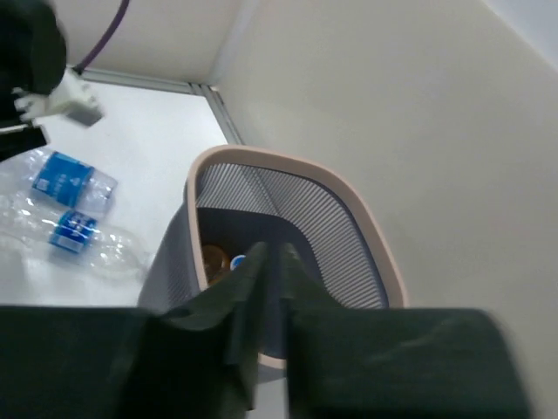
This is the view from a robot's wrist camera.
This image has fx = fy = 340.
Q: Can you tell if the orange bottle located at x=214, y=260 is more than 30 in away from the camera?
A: nope
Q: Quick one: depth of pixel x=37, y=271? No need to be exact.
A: 19 in
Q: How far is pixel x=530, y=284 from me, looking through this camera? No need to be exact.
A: 18 in
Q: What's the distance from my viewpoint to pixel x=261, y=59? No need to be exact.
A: 33 in
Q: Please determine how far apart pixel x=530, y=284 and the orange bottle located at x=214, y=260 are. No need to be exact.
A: 18 in
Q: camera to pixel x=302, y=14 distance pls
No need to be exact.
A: 29 in
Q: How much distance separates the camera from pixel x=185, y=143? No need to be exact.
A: 31 in
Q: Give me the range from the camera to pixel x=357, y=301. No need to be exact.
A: 18 in
